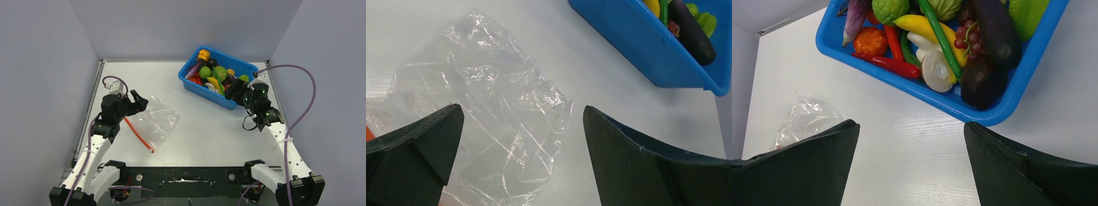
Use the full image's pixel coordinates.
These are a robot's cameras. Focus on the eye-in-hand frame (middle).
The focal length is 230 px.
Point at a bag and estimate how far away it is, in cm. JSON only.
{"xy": [488, 108], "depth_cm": 33.7}
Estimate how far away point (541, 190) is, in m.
0.357
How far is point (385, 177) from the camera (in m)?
0.072
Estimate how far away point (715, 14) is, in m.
0.562
